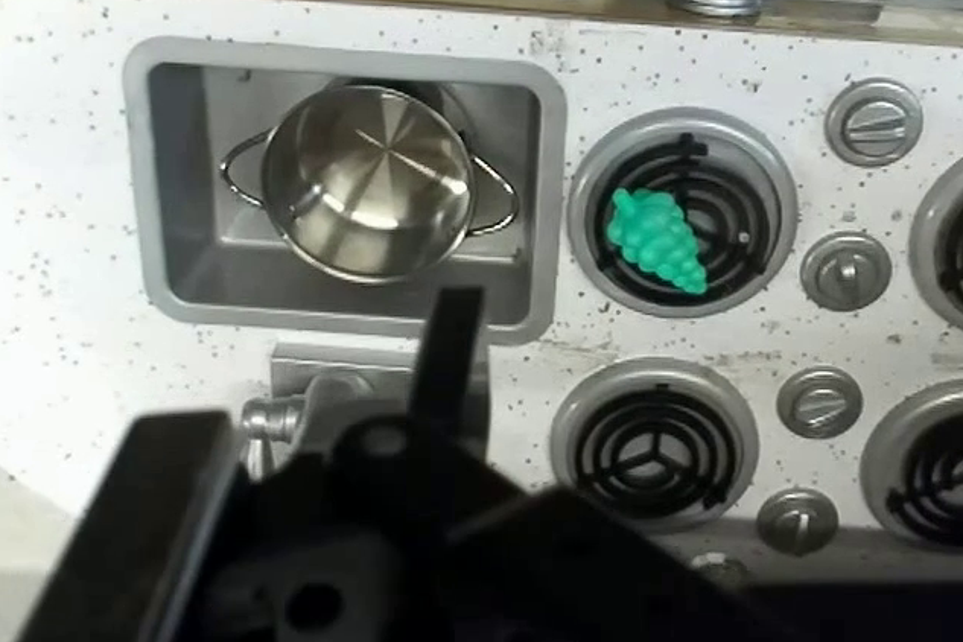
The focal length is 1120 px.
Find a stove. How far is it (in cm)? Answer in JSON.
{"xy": [837, 336], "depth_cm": 67.4}
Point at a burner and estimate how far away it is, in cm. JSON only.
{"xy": [746, 215], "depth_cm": 63.2}
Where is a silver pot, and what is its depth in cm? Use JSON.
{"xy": [368, 181], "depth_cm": 69.9}
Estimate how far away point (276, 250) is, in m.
0.752
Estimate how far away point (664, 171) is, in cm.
62.9
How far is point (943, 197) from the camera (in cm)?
63.2
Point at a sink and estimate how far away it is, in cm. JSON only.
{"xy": [178, 169], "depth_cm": 67.6}
